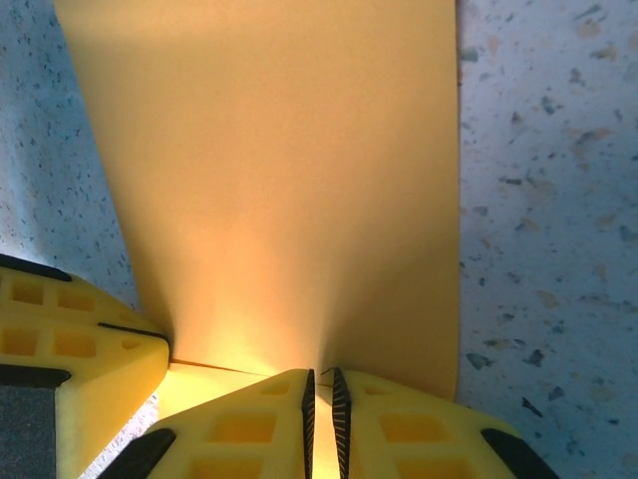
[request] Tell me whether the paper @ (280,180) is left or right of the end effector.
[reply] Relative to the end effector, the paper @ (280,180) falls on the left.
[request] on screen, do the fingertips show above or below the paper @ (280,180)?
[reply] In the image, the fingertips are below the paper @ (280,180).
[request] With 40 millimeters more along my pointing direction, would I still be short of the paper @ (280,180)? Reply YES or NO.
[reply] NO
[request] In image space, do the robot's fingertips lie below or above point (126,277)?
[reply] The robot's fingertips appear below point (126,277) in the frame.
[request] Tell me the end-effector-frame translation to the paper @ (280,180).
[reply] The TCP reaches the paper @ (280,180) after a tool-frame translation of 10 millimeters to the left, 46 millimeters up and 17 millimeters forward.
